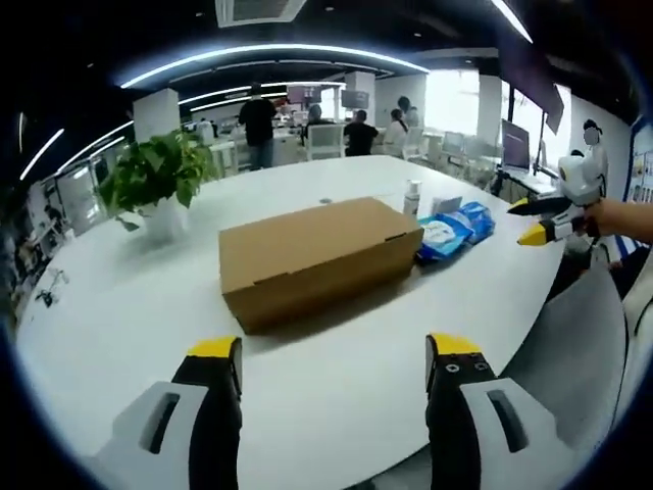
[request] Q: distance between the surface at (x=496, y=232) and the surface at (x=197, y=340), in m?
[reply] 0.72 m
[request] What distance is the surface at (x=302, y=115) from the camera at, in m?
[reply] 3.07 m
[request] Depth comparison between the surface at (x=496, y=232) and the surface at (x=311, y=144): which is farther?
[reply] the surface at (x=311, y=144)
